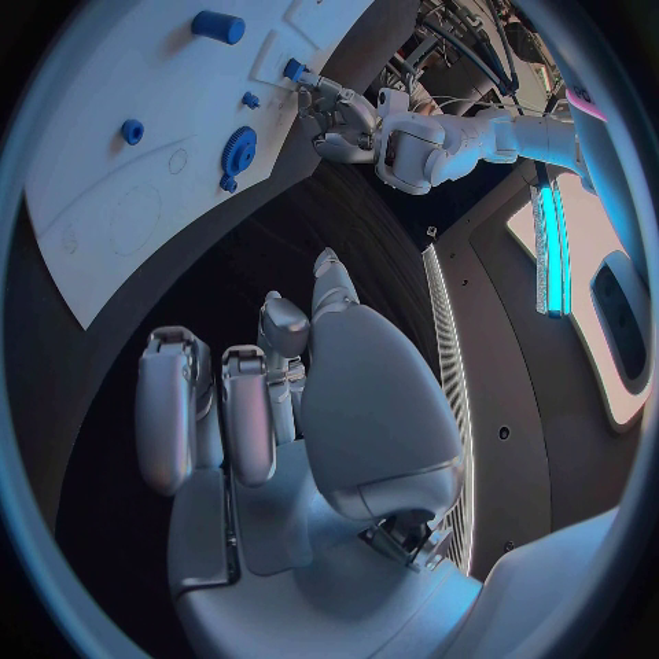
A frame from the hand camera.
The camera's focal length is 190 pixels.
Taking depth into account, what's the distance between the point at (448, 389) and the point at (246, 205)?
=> 1.63 m
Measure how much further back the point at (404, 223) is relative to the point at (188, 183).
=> 2.22 m
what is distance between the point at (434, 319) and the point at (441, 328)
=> 0.17 m
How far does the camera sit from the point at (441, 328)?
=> 1.66 m
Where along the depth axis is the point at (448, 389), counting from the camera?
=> 1.28 m
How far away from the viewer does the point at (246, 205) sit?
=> 0.36 m
